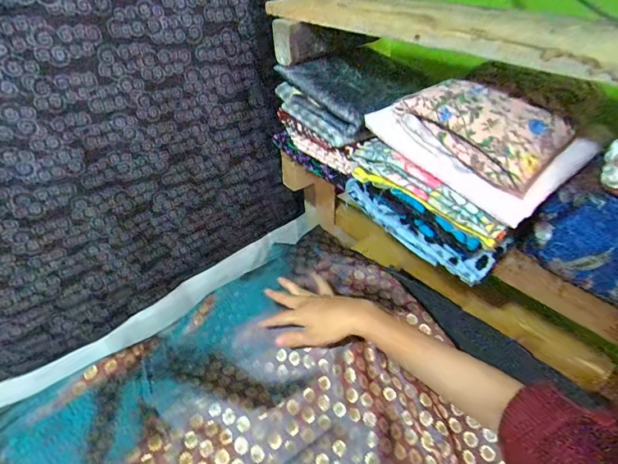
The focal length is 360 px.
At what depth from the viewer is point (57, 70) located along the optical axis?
0.423 meters

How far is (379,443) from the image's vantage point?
429 mm

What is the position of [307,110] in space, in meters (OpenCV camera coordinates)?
(-0.002, -0.175, 0.513)

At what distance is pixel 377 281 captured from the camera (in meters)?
0.574

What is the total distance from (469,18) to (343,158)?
21.6 cm

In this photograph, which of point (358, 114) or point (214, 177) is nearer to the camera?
point (358, 114)

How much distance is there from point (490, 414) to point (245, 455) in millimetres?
290

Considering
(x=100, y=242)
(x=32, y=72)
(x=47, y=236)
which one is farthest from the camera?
(x=100, y=242)

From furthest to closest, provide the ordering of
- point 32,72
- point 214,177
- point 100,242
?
1. point 214,177
2. point 100,242
3. point 32,72

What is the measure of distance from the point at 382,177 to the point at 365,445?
1.064ft

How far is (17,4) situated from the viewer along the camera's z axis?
373mm

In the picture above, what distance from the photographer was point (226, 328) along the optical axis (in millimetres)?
573

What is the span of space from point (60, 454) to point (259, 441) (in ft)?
0.732

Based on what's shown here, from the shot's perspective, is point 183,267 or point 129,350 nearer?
point 129,350

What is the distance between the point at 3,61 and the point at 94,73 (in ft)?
0.297

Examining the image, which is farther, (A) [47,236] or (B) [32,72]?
(A) [47,236]

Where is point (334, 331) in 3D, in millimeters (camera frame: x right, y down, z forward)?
(33, 128, 458)

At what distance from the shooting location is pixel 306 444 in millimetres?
440

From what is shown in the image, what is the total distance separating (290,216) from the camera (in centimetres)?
80.0

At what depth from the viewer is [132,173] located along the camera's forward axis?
543 millimetres

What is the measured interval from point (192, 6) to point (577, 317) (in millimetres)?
610

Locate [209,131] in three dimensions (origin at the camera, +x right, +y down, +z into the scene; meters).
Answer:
(-0.169, -0.171, 0.604)

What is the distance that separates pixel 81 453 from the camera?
0.404 meters
